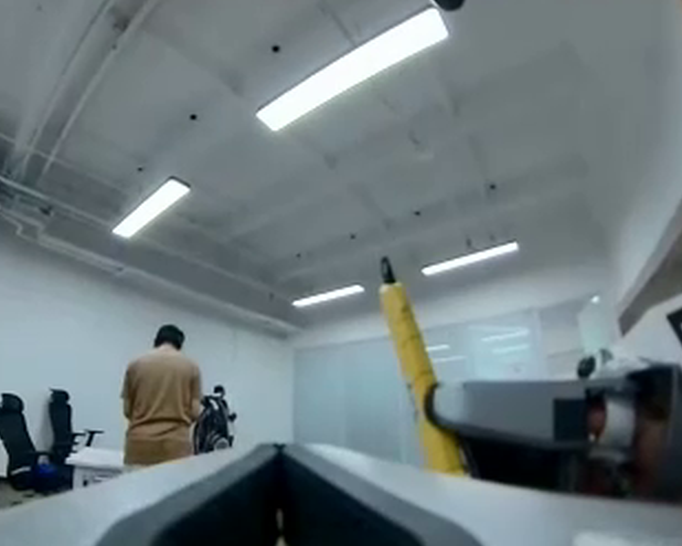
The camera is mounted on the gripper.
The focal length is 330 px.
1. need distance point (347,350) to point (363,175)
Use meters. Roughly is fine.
2.83 meters
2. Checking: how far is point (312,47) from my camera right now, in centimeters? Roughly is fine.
209 centimeters
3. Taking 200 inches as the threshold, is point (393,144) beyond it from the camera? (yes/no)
No
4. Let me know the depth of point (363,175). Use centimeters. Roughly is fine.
336 centimeters
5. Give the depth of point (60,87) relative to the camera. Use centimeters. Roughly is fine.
164 centimeters
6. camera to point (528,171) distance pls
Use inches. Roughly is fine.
141 inches
